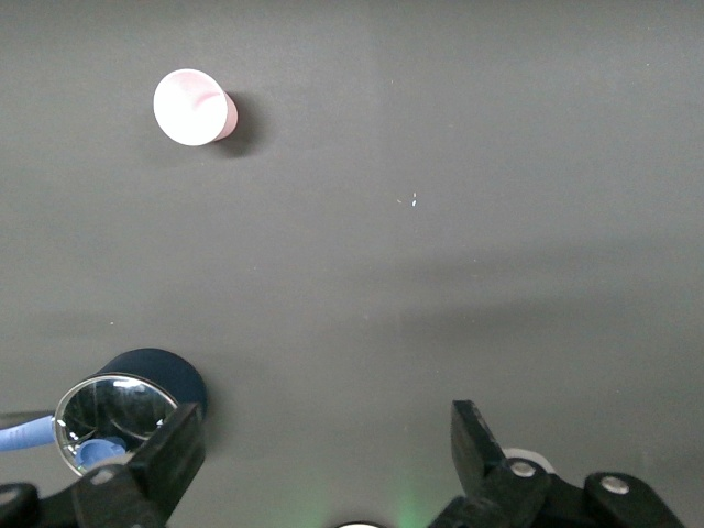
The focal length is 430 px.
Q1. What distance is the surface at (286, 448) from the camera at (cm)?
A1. Somewhere near 64.0 centimetres.

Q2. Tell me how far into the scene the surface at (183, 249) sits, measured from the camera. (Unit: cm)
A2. That's 56.5 centimetres.

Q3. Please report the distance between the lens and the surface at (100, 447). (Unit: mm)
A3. Its depth is about 522 millimetres.

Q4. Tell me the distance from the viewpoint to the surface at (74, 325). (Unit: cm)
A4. Estimated at 59.1 centimetres.

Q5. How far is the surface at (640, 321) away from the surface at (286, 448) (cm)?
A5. 54.1 centimetres

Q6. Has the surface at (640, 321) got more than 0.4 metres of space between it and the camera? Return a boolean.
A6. True

